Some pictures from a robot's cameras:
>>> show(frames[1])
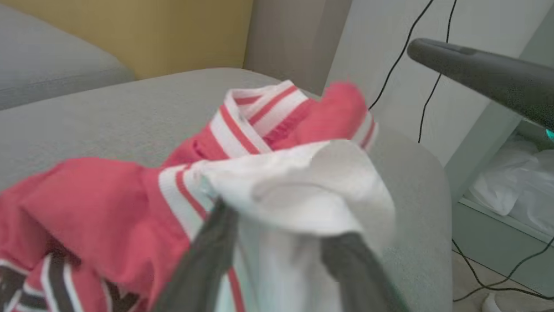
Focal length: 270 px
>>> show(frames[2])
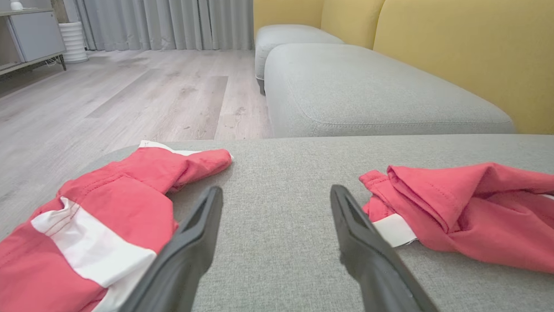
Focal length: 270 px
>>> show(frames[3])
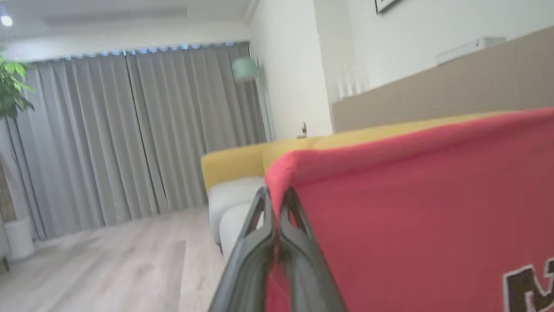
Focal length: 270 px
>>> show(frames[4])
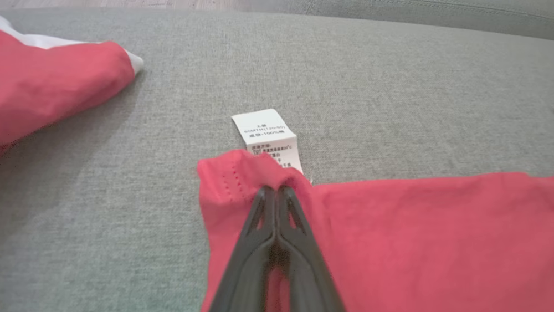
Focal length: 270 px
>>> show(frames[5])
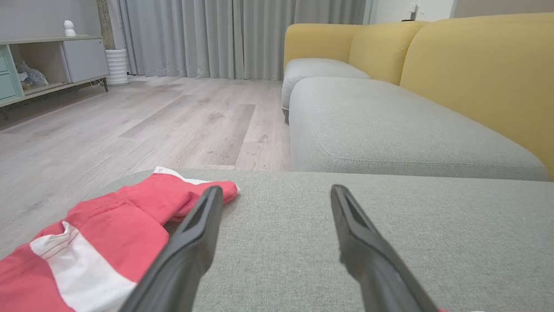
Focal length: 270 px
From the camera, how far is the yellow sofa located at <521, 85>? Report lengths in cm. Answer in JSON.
{"estimate_cm": 75.7}
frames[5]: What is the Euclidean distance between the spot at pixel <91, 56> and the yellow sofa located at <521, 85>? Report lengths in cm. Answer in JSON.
{"estimate_cm": 292.8}
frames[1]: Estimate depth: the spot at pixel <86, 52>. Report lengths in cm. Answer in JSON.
{"estimate_cm": 53.7}
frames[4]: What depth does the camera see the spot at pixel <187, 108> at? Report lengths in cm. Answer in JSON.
{"estimate_cm": 15.4}
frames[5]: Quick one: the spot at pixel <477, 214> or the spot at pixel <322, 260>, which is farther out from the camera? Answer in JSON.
{"estimate": "spot at pixel <477, 214>"}
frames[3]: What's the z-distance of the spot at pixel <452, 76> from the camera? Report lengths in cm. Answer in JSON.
{"estimate_cm": 102.3}
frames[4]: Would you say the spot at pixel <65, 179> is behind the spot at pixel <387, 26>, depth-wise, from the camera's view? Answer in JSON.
{"estimate": false}
